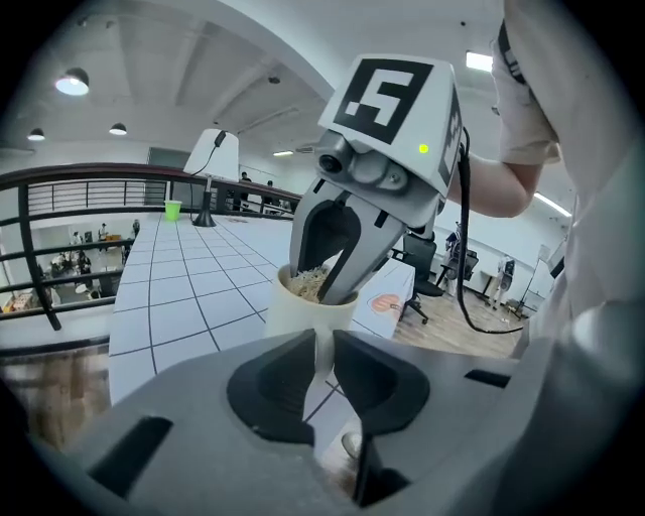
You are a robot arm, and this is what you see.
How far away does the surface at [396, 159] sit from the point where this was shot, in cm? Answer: 6.9 cm
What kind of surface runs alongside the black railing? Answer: A white tabletop
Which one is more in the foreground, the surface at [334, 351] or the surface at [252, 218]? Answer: the surface at [334, 351]
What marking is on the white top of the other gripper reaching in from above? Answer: A black-and-white square marker
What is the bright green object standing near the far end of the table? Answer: It is a green cup.
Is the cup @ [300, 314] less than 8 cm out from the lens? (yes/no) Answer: no
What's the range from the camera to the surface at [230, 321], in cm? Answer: 16.9 cm
